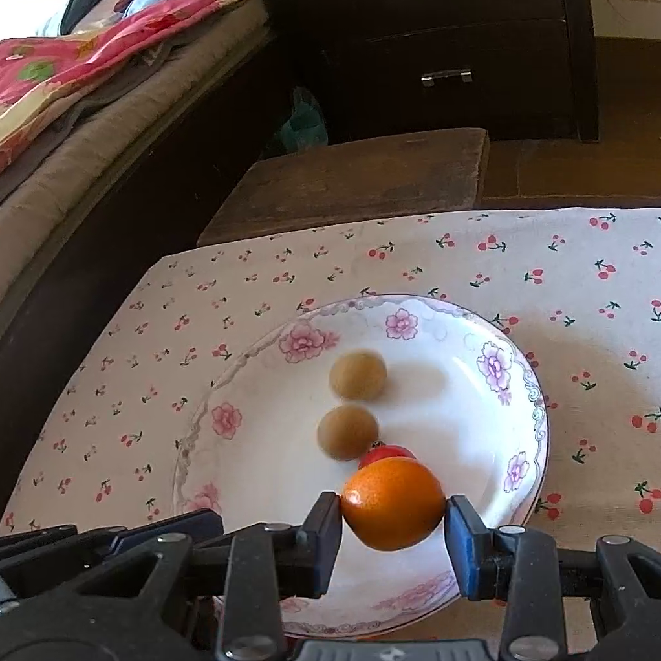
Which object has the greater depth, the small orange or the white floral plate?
Seen from the camera, of the small orange and the white floral plate the further one is the white floral plate.
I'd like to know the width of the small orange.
The estimated width of the small orange is 1.1 inches.
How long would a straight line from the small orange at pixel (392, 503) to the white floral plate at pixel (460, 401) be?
The straight-line distance between the small orange at pixel (392, 503) and the white floral plate at pixel (460, 401) is 4.5 inches.
